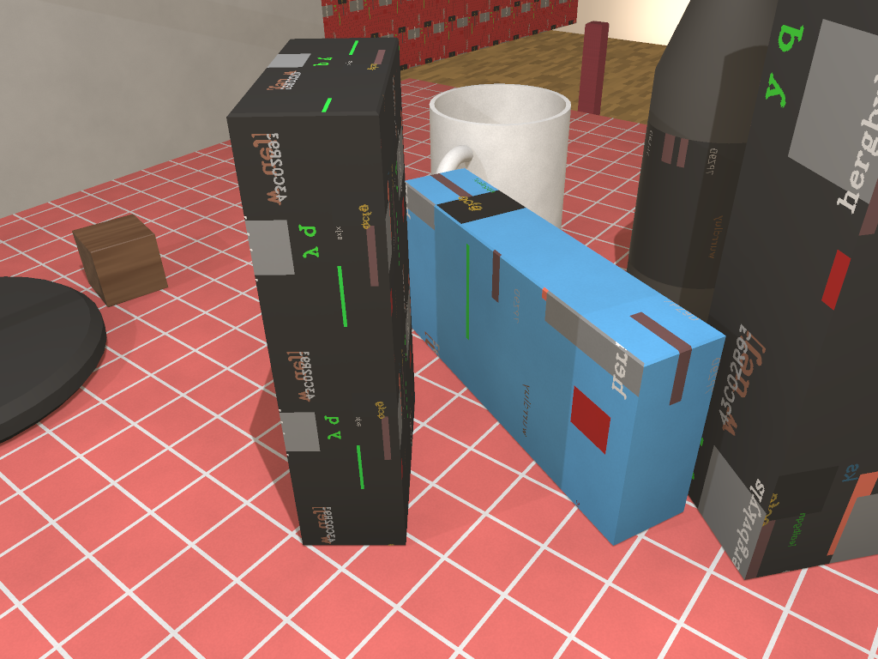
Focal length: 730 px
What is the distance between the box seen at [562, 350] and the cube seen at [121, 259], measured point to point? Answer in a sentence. The box seen at [562, 350] and the cube seen at [121, 259] sit about 285 mm from each other.
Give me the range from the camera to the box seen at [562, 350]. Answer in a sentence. The camera sees the box seen at [562, 350] at a depth of 277 mm.
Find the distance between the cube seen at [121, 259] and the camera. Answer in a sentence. Seen from the camera, the cube seen at [121, 259] lies at a depth of 431 mm.
